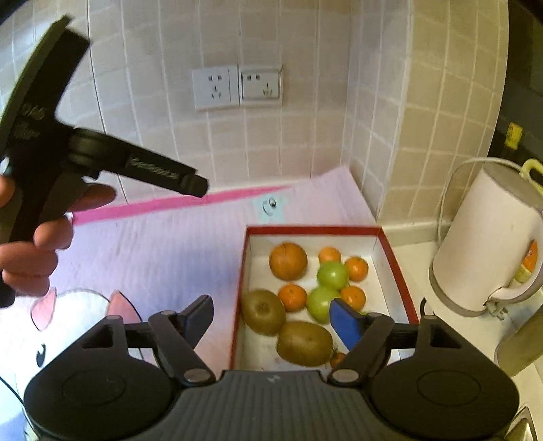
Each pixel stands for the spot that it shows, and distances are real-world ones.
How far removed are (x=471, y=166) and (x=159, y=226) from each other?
0.67 metres

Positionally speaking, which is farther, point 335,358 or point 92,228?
point 92,228

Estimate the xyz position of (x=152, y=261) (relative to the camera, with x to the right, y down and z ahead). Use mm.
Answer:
(-222, 39, 425)

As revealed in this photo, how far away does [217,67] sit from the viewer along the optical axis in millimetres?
384

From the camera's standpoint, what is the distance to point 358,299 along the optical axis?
332mm

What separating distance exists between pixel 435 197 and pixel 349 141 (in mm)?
224

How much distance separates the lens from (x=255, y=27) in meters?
0.34

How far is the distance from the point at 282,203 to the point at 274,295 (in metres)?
0.26

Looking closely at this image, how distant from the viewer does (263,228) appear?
0.39 meters

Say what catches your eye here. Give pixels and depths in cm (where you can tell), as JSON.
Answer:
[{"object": "tiny orange-red cherry tomato", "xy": [338, 359]}, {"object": "shallow red-rimmed cardboard box", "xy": [239, 299], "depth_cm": 30.2}, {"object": "small tangerines", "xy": [355, 268], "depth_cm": 37.5}, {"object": "green apples", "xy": [332, 274], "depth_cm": 35.4}, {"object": "white electric kettle", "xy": [489, 244], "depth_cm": 27.4}, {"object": "pale pink quilted mat", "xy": [163, 251], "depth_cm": 44.2}]

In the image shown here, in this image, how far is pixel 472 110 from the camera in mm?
304

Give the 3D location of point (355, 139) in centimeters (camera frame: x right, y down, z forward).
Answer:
(17.2, -21.1, 48.1)

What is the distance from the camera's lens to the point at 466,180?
0.41 m

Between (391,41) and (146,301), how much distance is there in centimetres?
57.0

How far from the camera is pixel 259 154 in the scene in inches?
20.99

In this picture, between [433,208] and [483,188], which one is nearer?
[483,188]

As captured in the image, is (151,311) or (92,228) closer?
(151,311)

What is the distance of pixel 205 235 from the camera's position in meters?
0.47
